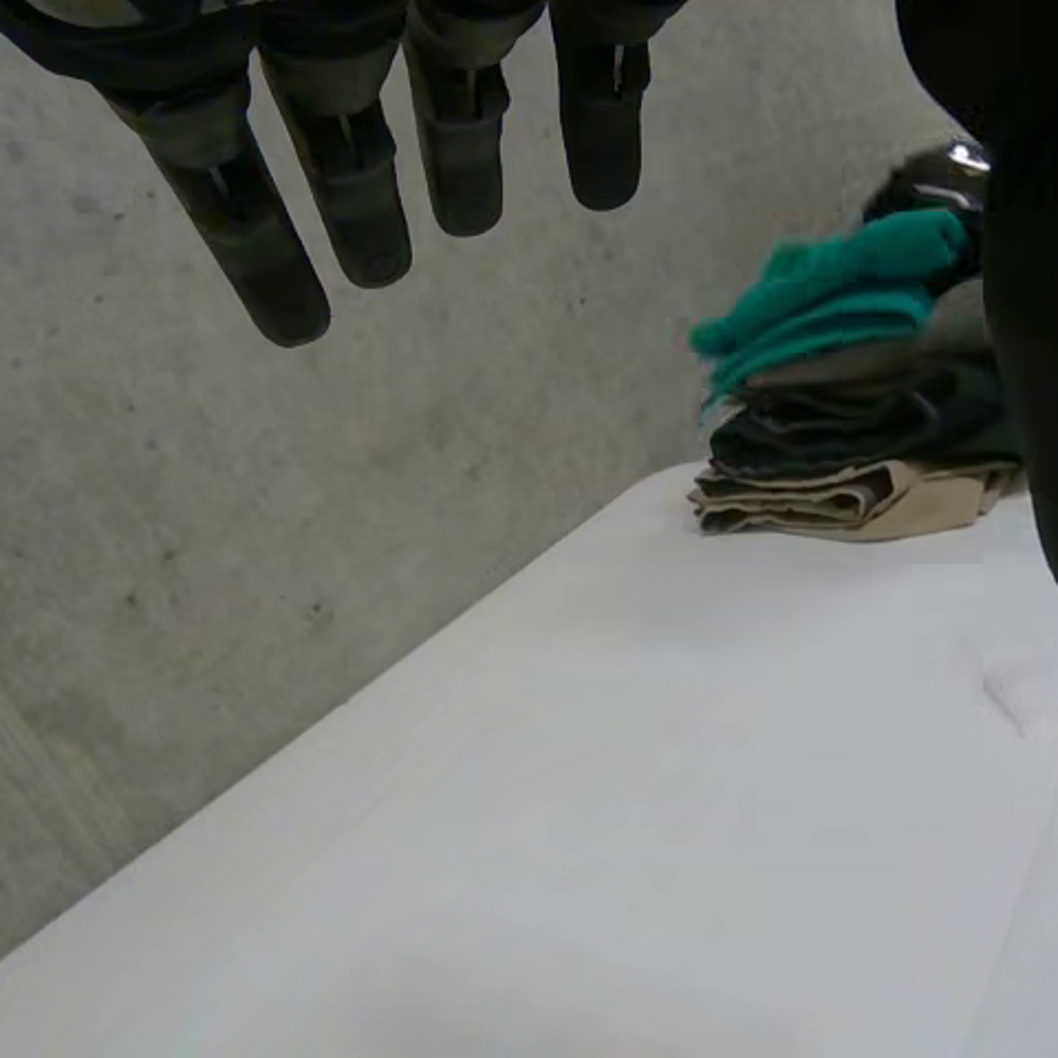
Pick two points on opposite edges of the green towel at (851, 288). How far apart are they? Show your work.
Physical size ~ 21.7 cm
Edge pixels: (693, 344), (965, 248)
Size in the image = sqrt((965 - 693)**2 + (344 - 248)**2) = 288 px
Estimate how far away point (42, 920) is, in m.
0.537
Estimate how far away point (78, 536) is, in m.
0.567
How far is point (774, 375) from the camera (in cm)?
62.8
